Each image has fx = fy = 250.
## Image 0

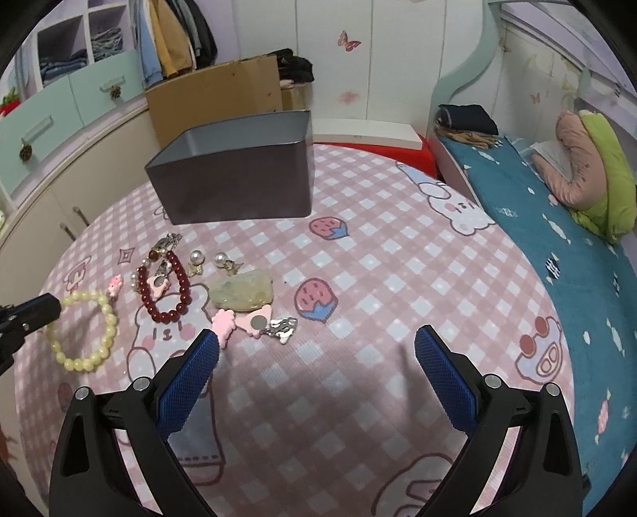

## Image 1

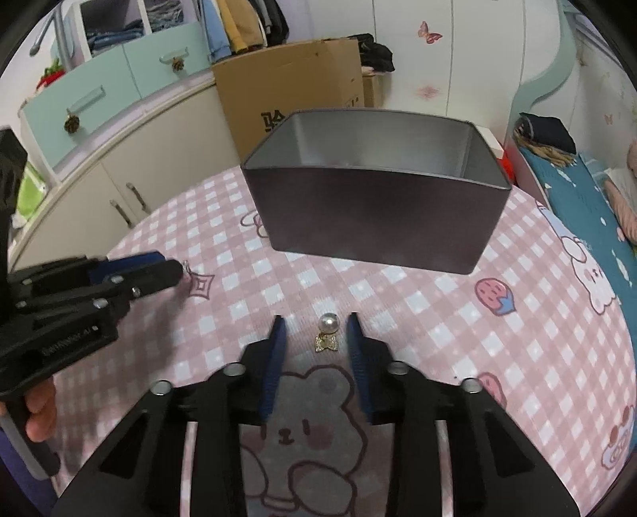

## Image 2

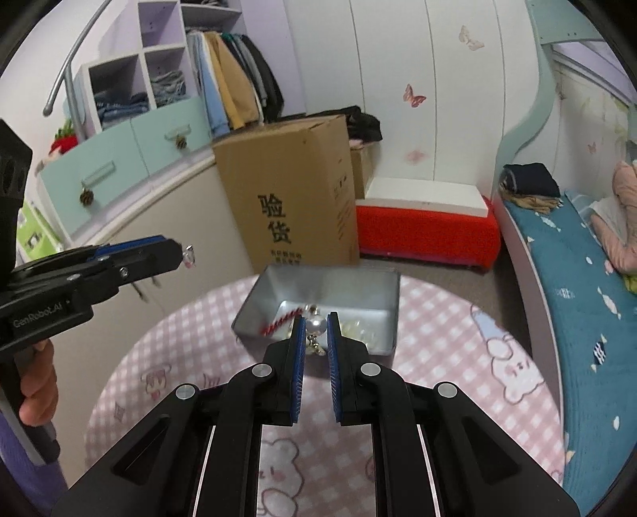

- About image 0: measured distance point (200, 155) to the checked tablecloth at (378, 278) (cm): 16.0
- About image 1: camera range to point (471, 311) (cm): 12.3
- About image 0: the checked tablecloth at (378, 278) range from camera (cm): 16.4
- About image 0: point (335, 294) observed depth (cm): 15.8
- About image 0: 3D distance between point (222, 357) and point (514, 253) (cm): 24.9
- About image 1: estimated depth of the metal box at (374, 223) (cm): 12.9
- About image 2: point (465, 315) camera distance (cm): 24.7
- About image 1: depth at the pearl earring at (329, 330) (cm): 12.8
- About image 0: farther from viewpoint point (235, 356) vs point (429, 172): point (429, 172)
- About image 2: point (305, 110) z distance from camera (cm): 125.7
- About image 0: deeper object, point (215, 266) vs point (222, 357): point (215, 266)
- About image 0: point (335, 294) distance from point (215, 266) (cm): 9.4
